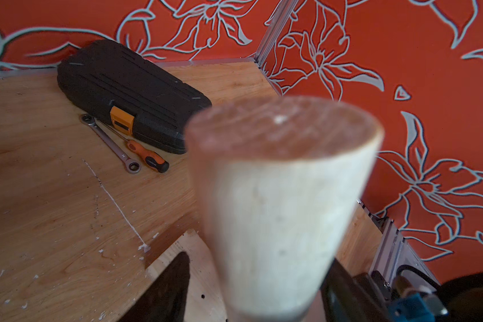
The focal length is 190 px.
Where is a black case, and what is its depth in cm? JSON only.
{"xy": [105, 77], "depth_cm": 33.9}
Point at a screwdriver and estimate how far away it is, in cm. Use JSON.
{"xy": [151, 158], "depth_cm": 35.4}
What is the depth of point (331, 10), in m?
0.58
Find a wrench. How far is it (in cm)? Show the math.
Position in the image: (86, 118)
Endpoints: (81, 115), (138, 172)
Span in the image = sqrt((138 - 81)**2 + (172 - 115)**2) = 81 px
Real span ~ 14.1 cm
Distance = focal length * real span / span in the image = 190 * 14.1 / 81 = 33.1 cm
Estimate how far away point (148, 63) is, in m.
0.40
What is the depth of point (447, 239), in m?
0.56
